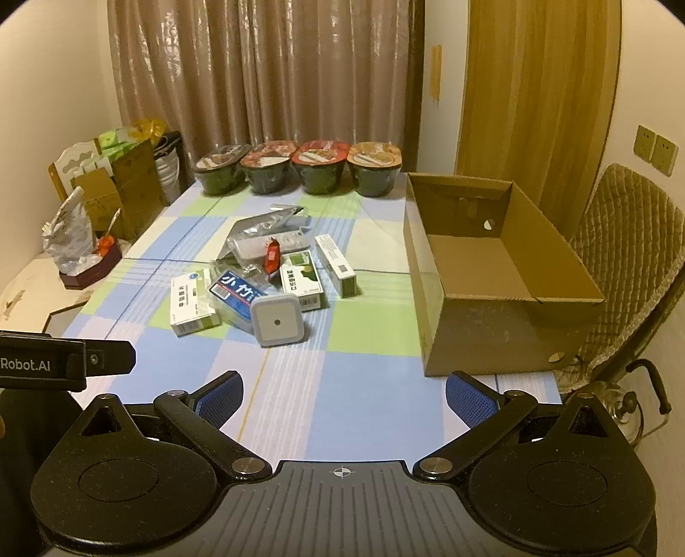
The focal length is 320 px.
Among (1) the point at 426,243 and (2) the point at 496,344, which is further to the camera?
(1) the point at 426,243

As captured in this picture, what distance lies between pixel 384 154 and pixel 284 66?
1086mm

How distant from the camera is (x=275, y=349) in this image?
1.358ft

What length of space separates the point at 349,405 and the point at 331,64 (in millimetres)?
1610

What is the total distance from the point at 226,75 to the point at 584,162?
162.8 cm

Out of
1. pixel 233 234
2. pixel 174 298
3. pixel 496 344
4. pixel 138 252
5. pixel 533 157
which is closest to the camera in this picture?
pixel 496 344

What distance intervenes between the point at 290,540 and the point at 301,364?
0.363m

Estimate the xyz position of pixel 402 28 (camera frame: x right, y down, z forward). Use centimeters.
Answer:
(29.0, -128.2, 110.4)

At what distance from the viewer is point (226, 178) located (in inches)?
29.46

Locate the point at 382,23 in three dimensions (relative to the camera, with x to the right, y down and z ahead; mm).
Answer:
(198, -1312, 1107)

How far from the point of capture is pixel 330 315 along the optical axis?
46.0 centimetres

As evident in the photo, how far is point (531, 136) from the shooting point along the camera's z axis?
2.334 ft

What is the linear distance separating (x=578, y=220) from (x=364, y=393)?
1.000 meters

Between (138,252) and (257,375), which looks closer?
(257,375)

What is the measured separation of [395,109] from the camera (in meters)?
1.418

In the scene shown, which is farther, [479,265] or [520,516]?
[479,265]

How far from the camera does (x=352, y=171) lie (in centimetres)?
69.8

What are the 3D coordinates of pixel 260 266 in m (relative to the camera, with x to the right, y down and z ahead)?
(-0.130, -0.050, 0.502)

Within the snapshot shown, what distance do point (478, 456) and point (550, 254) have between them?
0.459 m

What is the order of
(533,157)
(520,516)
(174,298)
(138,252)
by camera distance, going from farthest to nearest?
(533,157), (138,252), (174,298), (520,516)

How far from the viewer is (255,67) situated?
127.0 centimetres

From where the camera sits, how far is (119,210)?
108.9cm

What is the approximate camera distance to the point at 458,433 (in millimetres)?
317
